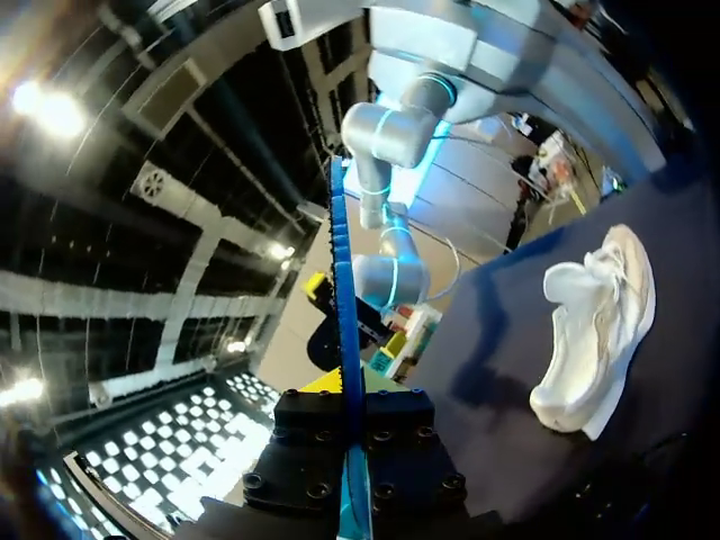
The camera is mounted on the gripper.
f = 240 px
Operator: distance from camera to the point at <242, 315>? No need to be exact.
Robot: Roughly 7.0 m.
Operator: Which is closer to where the photo was taken from, the point at <302, 91> or the point at <468, 375>?
Robot: The point at <468, 375>.
Operator: Along the viewing direction, how far away is the point at <408, 190>? No need to be exact.
Robot: Roughly 1.9 m.
Operator: I need the depth offset of the point at <241, 456> relative to the point at <397, 123>, please. No need to be exact.
Robot: Roughly 4.4 m.
